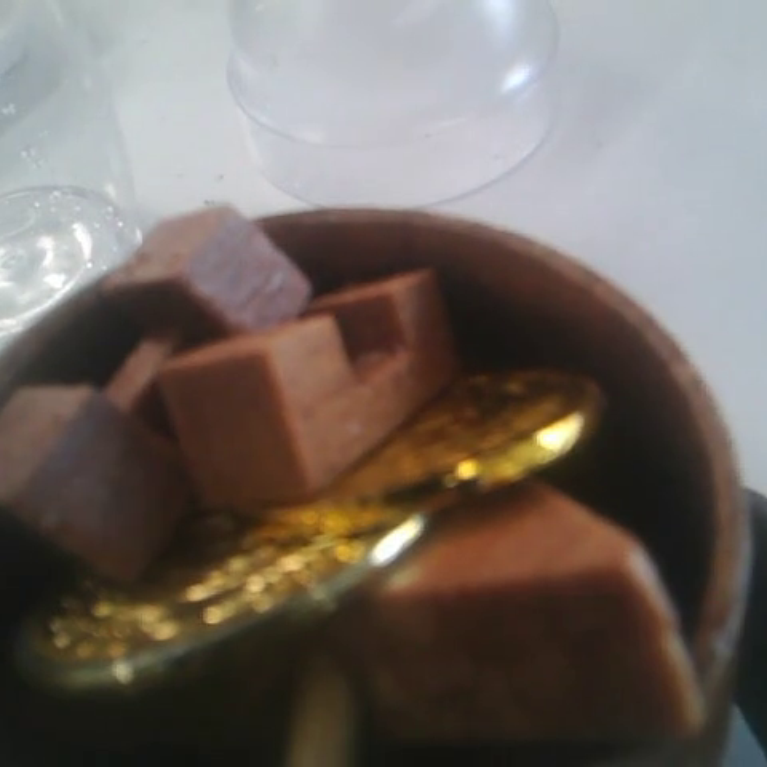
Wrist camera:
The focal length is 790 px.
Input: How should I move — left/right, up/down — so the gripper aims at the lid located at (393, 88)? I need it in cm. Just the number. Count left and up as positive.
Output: -0.4, +6.6
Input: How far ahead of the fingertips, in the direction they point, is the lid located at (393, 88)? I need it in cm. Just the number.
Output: 9.8
